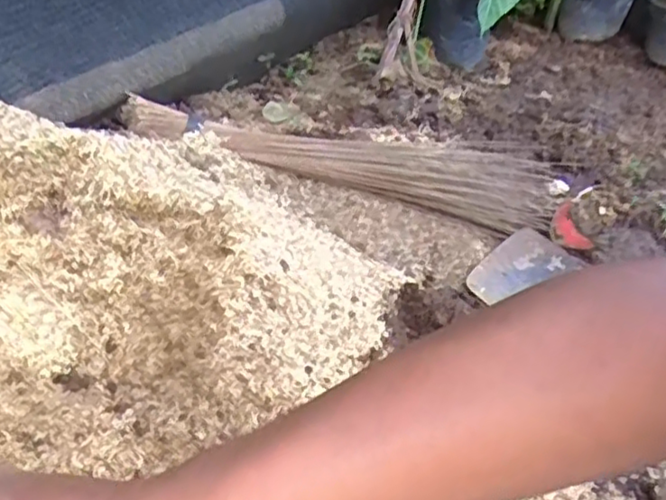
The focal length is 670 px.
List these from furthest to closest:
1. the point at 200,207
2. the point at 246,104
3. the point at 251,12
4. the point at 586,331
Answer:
the point at 246,104 > the point at 251,12 > the point at 200,207 > the point at 586,331

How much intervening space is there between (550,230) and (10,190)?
705 millimetres

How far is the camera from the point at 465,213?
3.119 feet

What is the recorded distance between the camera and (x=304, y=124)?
1173mm

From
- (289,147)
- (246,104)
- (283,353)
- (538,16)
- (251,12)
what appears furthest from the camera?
(538,16)

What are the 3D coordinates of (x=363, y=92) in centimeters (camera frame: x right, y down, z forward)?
(6.0, -31.3, 133.3)

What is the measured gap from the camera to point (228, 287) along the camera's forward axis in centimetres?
66.6

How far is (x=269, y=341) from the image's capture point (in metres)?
0.641

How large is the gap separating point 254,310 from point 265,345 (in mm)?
38

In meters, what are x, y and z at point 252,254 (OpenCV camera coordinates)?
(-0.083, 0.004, 0.686)

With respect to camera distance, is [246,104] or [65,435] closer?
[65,435]

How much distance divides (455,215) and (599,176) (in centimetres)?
39.0

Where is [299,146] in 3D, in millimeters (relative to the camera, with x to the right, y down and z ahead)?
(-46, -140, 910)

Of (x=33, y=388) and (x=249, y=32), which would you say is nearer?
(x=33, y=388)

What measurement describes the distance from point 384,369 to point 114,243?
48.4 centimetres

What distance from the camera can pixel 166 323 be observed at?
0.683 metres

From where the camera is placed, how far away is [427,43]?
4.755 ft

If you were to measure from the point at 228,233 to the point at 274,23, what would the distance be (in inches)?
21.38

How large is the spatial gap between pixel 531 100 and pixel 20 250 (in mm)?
1114

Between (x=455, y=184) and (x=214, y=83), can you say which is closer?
(x=455, y=184)

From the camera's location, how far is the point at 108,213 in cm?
69.6

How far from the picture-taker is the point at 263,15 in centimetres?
105.1

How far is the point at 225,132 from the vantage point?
0.882m
